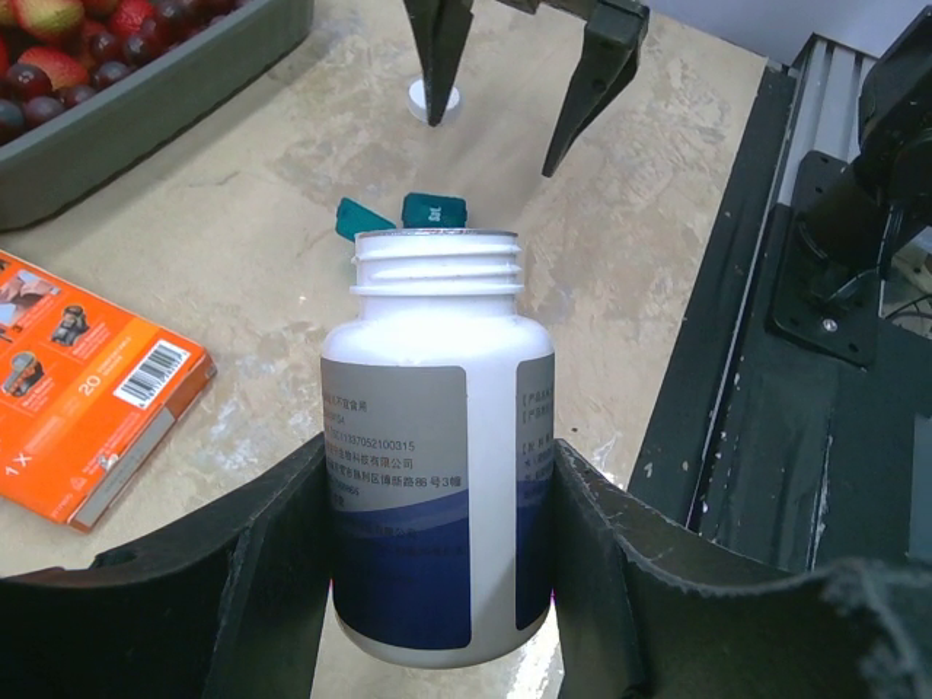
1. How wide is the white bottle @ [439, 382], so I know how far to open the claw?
4.6cm
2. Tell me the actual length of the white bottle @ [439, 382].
8.4cm
